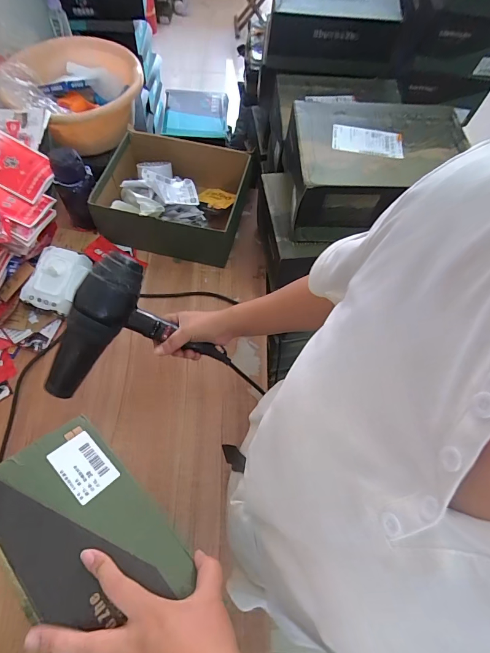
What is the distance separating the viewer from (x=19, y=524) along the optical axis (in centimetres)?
42.9

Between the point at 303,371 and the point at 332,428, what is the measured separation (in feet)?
0.19

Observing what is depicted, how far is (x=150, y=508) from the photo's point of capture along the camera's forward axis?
13.96 inches

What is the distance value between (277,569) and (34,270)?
2.374 ft

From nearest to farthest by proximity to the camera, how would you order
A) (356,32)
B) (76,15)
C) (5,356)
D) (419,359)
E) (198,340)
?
(419,359) → (198,340) → (5,356) → (356,32) → (76,15)

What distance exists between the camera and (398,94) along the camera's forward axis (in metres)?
1.02

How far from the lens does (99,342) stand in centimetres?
51.5

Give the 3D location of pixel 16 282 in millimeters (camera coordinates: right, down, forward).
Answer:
(-500, -95, 725)

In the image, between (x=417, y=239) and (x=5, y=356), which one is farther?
(x=5, y=356)

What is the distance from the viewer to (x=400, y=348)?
0.23 meters

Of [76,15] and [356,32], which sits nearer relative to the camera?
[356,32]

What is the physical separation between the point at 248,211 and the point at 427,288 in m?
0.77

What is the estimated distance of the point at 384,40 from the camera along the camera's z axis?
960 millimetres

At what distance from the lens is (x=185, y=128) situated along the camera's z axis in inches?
64.60

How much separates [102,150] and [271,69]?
1.886 feet

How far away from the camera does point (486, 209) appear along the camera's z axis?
21.8 centimetres

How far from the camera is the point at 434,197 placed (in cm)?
24.5

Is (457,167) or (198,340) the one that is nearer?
(457,167)

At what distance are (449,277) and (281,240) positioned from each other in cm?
50.3

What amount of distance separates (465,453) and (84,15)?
204.2cm

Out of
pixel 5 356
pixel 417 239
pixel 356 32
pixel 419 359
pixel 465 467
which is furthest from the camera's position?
pixel 356 32

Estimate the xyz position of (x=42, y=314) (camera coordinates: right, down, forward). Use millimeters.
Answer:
(-458, -25, 751)

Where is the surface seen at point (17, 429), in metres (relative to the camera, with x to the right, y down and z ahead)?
(-0.425, 0.192, 0.612)
